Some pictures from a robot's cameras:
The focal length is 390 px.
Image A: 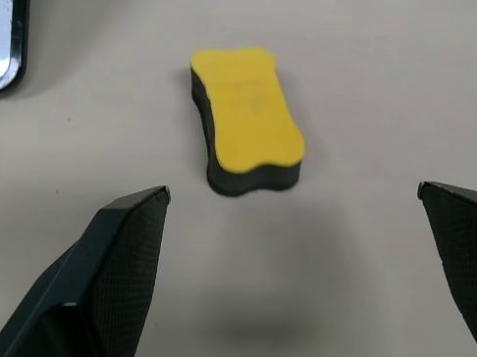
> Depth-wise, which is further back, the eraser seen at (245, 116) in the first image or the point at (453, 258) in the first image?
eraser seen at (245, 116) in the first image
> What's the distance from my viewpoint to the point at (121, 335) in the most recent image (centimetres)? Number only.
7.2
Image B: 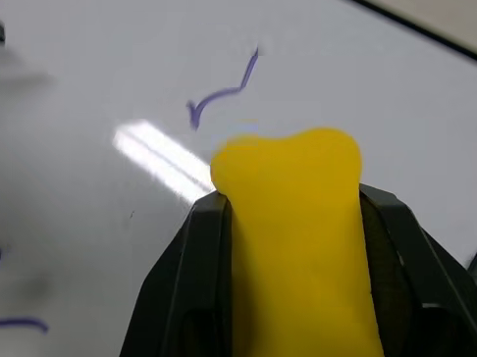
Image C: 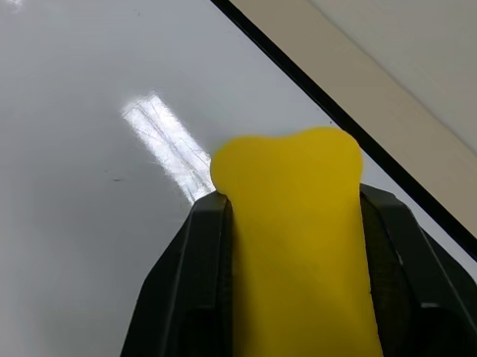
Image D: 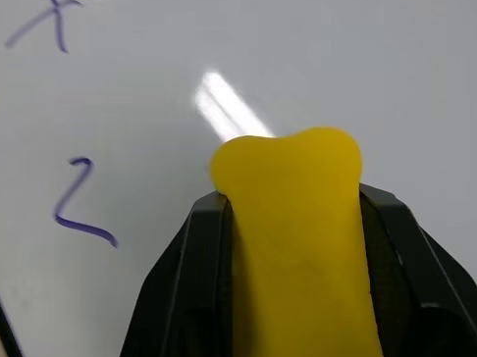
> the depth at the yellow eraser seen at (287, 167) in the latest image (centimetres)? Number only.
9.2
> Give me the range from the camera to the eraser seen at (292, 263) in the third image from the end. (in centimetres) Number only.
8.5
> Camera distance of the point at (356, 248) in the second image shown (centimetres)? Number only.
8.5
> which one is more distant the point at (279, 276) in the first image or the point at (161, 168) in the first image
point at (161, 168) in the first image
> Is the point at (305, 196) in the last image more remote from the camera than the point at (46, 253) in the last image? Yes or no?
No.
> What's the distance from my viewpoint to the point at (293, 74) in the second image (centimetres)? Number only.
15.5
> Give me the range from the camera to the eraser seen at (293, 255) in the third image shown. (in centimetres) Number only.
8.5
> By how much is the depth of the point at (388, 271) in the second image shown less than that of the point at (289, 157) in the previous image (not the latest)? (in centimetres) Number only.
2.1
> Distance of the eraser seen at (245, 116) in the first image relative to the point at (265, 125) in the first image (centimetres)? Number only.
0.9
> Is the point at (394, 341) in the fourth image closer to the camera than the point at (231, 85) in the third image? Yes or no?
Yes.
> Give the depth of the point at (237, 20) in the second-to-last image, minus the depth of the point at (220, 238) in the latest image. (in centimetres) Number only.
6.1
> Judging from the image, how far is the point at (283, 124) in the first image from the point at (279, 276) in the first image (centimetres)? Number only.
5.8
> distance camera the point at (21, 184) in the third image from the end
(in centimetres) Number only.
14.9
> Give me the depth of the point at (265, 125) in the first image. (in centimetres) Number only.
15.0
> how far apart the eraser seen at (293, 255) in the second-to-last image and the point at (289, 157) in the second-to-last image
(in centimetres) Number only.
2.4
